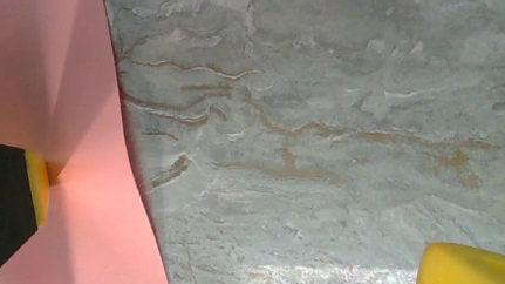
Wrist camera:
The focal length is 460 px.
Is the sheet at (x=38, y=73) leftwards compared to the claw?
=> yep
